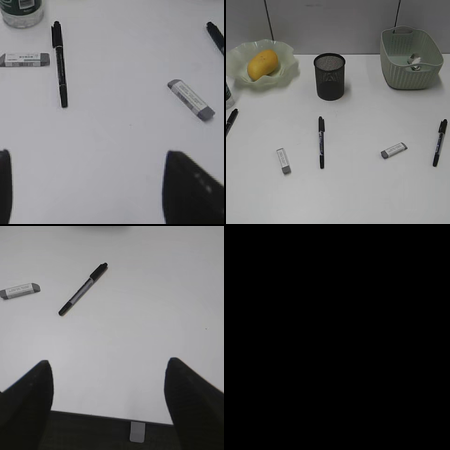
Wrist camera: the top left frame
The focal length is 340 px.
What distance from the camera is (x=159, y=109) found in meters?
0.423

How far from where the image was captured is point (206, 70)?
46.6cm

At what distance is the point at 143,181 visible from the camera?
37.2 centimetres

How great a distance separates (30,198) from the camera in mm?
348

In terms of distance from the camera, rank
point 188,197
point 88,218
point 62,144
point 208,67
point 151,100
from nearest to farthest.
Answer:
point 188,197, point 88,218, point 62,144, point 151,100, point 208,67

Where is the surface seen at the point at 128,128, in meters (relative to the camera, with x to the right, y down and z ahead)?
(0.018, 0.019, 0.404)

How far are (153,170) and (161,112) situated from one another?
0.252 ft

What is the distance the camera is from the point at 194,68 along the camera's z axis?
18.30 inches

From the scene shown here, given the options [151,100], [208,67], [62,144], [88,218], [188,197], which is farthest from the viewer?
[208,67]

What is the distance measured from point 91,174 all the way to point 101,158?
2.1 cm

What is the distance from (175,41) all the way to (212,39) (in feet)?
0.171

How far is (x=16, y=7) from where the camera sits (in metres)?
0.434

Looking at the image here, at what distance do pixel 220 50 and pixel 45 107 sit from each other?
0.831 ft

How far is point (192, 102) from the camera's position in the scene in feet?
1.389

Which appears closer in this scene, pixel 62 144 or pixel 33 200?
pixel 33 200

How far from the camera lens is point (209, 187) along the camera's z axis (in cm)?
9.7

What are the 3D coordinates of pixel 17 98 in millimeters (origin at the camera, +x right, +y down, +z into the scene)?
(-113, -16, 408)

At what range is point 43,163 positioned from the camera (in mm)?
369

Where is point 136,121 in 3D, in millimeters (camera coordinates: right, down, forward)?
(28, 11, 410)

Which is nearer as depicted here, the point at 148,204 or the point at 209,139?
the point at 148,204

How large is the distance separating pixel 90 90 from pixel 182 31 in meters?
0.172

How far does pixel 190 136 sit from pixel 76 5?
256 millimetres

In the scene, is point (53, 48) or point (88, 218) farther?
point (53, 48)
